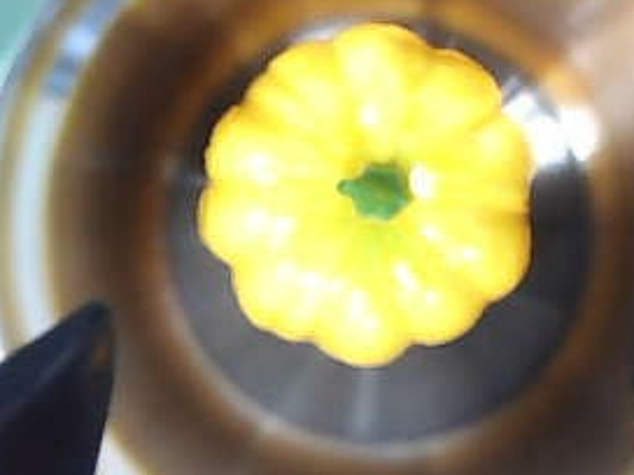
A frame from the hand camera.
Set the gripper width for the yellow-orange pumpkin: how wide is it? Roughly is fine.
Roughly 7 cm

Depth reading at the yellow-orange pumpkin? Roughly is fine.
Roughly 23 cm

